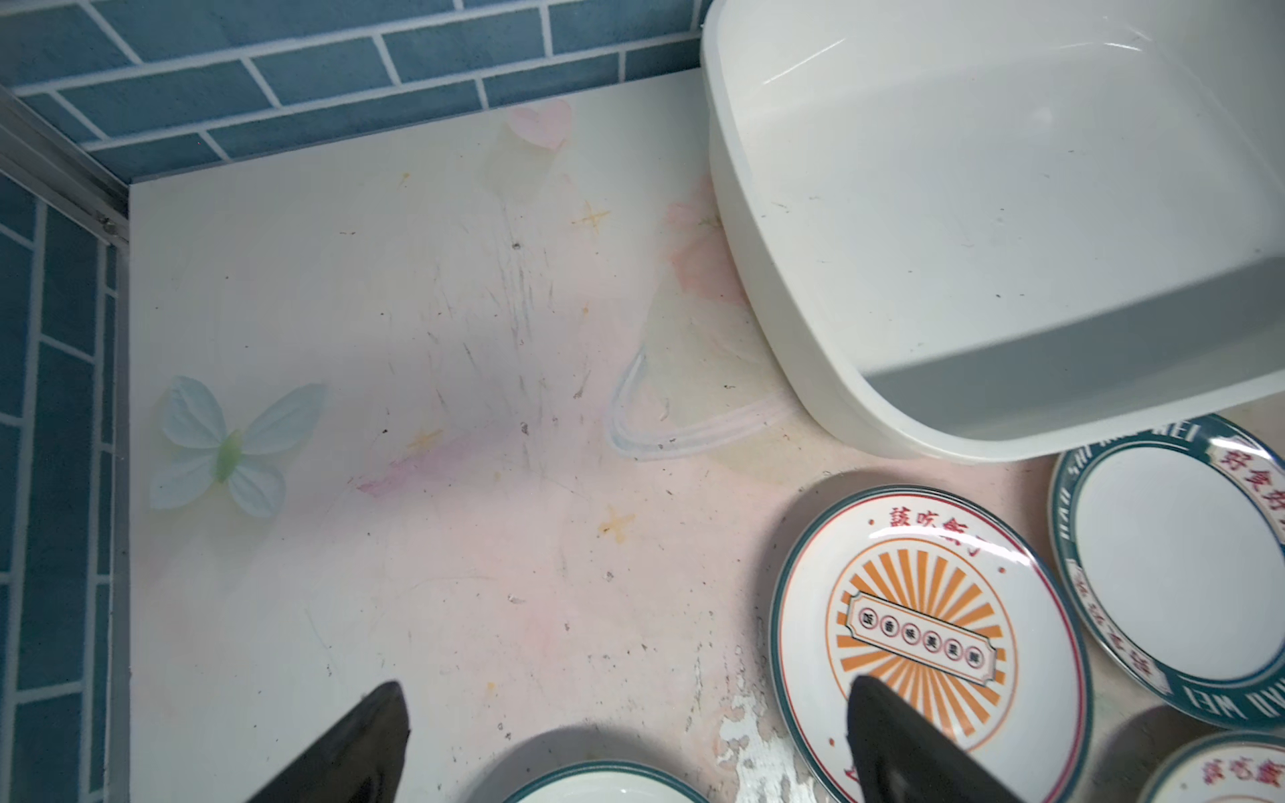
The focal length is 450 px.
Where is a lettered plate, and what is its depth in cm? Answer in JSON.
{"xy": [917, 597], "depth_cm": 27.2}
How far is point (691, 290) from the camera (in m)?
0.329
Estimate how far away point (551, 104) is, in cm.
37.8
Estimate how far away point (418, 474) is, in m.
0.292
